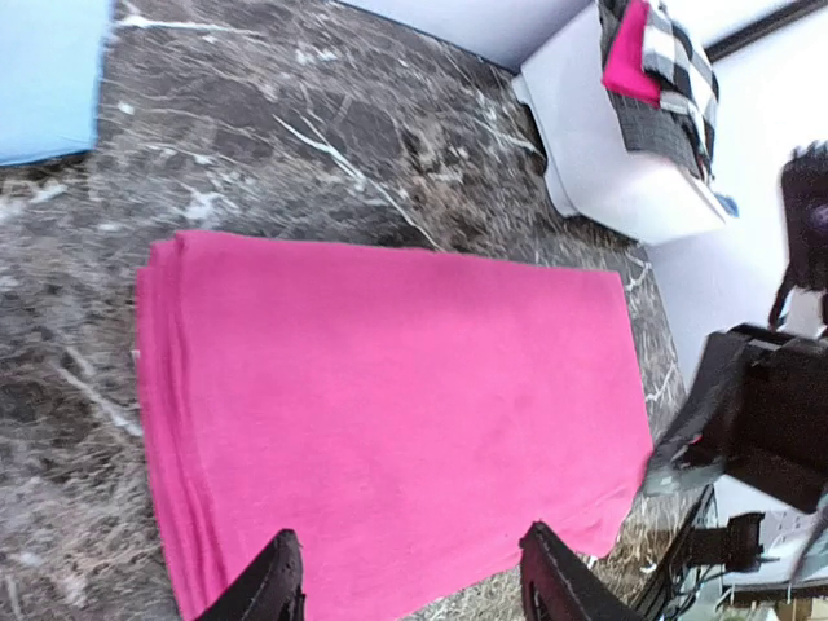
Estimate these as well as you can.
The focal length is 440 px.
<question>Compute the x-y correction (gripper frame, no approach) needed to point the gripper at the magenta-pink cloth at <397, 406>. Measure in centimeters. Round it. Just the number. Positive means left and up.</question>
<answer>(1, -7)</answer>
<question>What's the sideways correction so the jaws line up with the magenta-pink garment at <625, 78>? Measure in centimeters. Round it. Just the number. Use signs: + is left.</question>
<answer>-21</answer>
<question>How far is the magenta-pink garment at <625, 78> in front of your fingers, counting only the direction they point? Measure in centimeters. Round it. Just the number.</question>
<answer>35</answer>
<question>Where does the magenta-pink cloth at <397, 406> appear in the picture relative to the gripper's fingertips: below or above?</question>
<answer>above</answer>
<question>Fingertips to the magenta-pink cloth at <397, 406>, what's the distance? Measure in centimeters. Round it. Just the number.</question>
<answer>16</answer>
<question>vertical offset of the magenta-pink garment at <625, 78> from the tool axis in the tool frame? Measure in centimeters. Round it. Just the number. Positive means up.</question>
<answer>15</answer>
